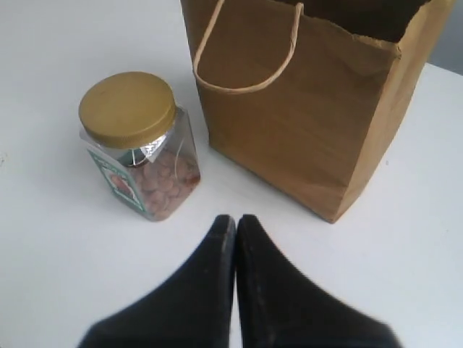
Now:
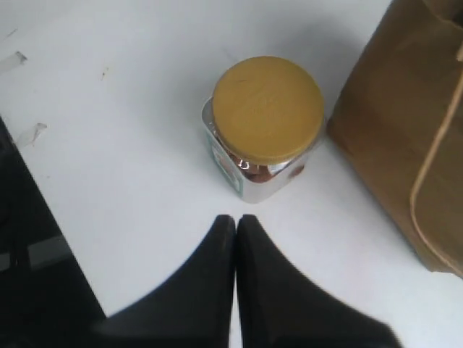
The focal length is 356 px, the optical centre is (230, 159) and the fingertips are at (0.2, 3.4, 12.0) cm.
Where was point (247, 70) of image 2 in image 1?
[104, 86]
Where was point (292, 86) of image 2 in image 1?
[144, 84]
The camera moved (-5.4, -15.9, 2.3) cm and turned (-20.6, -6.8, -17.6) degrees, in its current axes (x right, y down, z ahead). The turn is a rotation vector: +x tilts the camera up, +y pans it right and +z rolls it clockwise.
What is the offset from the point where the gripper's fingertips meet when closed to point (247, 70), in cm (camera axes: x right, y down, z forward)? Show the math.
Match in image 1: (104, 86)
Lens distortion: small
With the camera's turn undone = (104, 86) rotated by (20.6, 6.8, 17.6) degrees = (185, -94)
Parallax in y = -94 - 70 = -164 px
Pixels from centre = -94 - 159 = -253 px
Depth = (focal length * move down - pixels from centre * move ahead) / parallax = (356 * (-15.9) - (-253) * 2.3) / (-164) = (-5660.4 - (-581.9)) / (-164) = -5078.5 / (-164) = 31.0 cm
Right of the camera = (x - centre x) * depth / focal length = (247 - 230) * 31.0 / 356 = 1.5 cm
Down from the camera = (y - centre y) * depth / focal length = (70 - 159) * 31.0 / 356 = -7.8 cm
From the fingertips = (right, down, depth) - fingertips = (1.5, -7.8, 31.0) - (0.2, 3.4, 12.0) = (1.3, -11.2, 19.0) cm
Between the fingers? no
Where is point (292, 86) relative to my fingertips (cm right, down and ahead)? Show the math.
Match in image 1: (144, 84)
Lens distortion: small
With the camera's turn undone = (144, 84) rotated by (20.6, 6.8, 17.6) degrees = (229, -84)
Parallax in y = -84 - 86 = -170 px
Pixels from centre = -84 - 159 = -243 px
Depth = (focal length * move down - pixels from centre * move ahead) / parallax = (356 * (-15.9) - (-243) * 2.3) / (-170) = (-5660.4 - (-558.9)) / (-170) = -5101.5 / (-170) = 30.0 cm
Right of the camera = (x - centre x) * depth / focal length = (292 - 230) * 30.0 / 356 = 5.2 cm
Down from the camera = (y - centre y) * depth / focal length = (86 - 159) * 30.0 / 356 = -6.2 cm
From the fingertips = (right, down, depth) - fingertips = (5.2, -6.2, 30.0) - (0.2, 3.4, 12.0) = (5.0, -9.6, 18.0) cm
Between the fingers? no
